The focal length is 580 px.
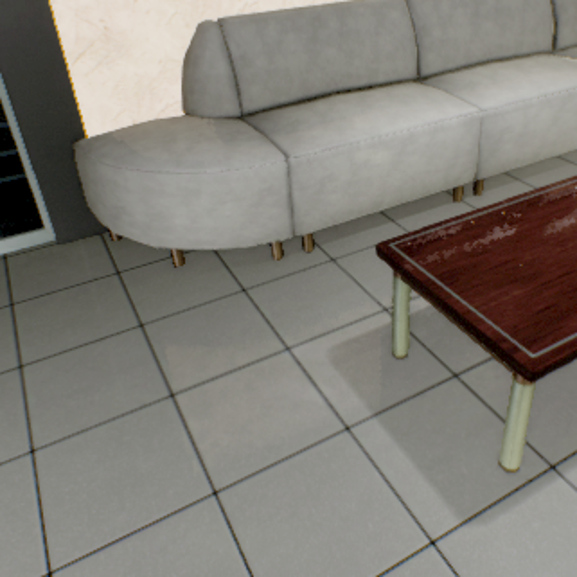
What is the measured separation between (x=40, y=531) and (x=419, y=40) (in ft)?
10.3

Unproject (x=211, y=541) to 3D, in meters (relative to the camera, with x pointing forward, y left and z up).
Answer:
(1.84, 0.22, -0.75)

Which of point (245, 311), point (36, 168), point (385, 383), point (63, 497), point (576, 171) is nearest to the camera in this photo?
point (63, 497)

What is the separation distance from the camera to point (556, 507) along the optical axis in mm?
1790

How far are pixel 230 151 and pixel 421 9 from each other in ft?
5.46

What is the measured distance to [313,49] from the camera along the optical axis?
3.17m

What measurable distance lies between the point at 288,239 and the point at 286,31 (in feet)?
3.81

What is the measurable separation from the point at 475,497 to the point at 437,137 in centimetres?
191

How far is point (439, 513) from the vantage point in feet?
5.99

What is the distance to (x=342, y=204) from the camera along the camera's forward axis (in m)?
2.97

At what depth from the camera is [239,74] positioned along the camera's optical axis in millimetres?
3044

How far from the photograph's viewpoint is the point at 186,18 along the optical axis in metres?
3.05

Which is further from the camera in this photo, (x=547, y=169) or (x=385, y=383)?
(x=547, y=169)

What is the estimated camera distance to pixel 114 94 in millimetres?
3109

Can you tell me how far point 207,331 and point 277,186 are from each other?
2.49ft

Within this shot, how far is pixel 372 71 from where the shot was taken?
3343 millimetres

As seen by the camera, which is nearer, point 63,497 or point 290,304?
point 63,497

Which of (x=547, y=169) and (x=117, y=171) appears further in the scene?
(x=547, y=169)

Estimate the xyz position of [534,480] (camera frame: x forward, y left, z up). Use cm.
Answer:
(187, -81, -62)

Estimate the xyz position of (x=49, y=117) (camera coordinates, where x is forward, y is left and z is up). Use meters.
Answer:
(3.02, 1.21, 0.89)

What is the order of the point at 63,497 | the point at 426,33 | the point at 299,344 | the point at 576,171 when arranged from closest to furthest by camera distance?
the point at 63,497 → the point at 299,344 → the point at 426,33 → the point at 576,171

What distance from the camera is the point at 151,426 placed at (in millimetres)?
2236

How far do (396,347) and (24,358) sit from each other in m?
1.59
